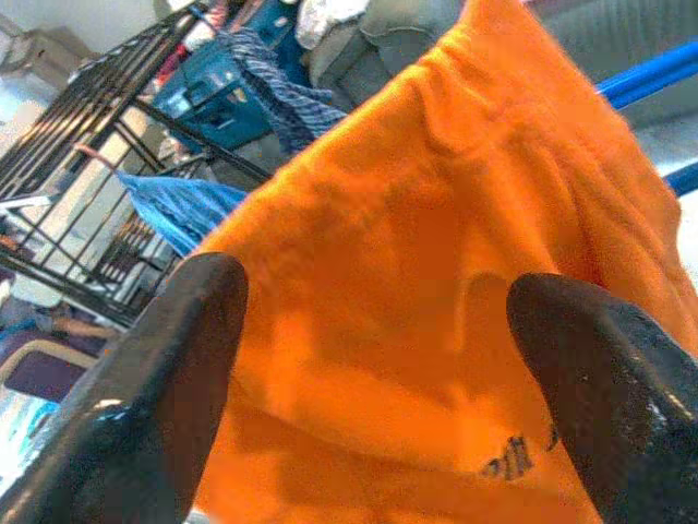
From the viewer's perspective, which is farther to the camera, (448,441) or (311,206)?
(448,441)

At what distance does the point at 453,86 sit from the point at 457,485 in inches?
4.40

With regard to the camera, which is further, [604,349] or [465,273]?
[465,273]

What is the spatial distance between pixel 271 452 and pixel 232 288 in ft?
0.20

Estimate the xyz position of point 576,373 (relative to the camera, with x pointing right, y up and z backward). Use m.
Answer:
(0.040, -0.020, -0.078)

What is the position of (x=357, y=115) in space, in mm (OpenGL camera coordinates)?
(1, 33, -100)

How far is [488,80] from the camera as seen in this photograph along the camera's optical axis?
9.9 cm

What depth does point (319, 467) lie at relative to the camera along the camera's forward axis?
0.430ft

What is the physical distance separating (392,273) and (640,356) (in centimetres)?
6.3

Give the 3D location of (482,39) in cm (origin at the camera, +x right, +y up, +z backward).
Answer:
(2.9, 4.9, -9.7)

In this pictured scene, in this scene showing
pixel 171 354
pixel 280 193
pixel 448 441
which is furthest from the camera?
pixel 448 441

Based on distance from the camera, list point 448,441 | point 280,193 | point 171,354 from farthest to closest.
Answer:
point 448,441
point 280,193
point 171,354

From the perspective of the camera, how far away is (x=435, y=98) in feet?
0.32

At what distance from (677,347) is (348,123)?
0.07 metres

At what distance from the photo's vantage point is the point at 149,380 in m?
0.06

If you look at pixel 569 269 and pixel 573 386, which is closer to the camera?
pixel 573 386

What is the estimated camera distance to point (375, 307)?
121 millimetres

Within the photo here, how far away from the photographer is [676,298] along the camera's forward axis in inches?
4.55

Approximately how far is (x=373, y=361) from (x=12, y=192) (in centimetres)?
82.7

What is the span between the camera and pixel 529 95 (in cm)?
10.2

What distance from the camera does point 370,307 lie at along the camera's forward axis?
0.12 meters

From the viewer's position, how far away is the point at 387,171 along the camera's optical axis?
0.340 ft

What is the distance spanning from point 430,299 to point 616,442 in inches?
2.33
